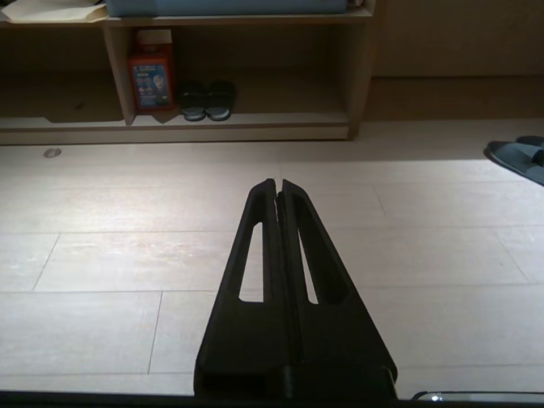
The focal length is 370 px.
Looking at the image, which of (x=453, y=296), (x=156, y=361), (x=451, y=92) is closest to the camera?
(x=156, y=361)

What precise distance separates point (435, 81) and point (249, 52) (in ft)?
2.888

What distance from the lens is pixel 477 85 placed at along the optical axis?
1764mm

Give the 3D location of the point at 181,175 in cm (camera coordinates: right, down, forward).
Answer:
(-29.9, -9.3, 119.7)

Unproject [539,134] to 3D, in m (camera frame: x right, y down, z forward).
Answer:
(1.012, -0.265, 1.471)

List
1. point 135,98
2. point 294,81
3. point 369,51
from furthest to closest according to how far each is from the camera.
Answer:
point 294,81, point 135,98, point 369,51

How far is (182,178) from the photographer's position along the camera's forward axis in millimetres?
1188

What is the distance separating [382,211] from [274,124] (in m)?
0.487

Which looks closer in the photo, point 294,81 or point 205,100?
point 205,100

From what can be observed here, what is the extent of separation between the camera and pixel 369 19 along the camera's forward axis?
1.117 m

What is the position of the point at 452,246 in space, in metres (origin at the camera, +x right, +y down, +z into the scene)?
(0.483, 0.113, 1.024)

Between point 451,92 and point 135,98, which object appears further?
point 451,92

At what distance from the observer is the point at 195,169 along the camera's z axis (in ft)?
4.025

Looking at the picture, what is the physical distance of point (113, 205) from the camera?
3.542 feet

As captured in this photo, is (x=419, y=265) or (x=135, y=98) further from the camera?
(x=135, y=98)

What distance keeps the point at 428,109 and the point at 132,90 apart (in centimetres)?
118.5

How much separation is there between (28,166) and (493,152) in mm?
1602

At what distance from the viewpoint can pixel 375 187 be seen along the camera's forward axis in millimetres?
1203

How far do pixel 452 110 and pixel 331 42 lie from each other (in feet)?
1.900

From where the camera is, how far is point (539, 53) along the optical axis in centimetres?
179.2

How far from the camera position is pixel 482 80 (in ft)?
5.961

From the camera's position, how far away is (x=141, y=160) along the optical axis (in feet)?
4.106

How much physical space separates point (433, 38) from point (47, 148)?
167.4 cm
